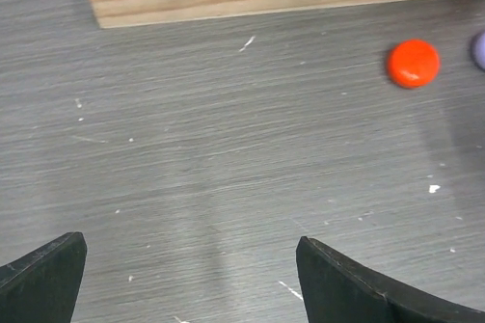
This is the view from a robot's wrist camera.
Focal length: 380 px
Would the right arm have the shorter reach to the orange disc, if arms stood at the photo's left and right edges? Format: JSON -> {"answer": "yes"}
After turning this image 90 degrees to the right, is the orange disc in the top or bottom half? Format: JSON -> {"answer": "bottom"}
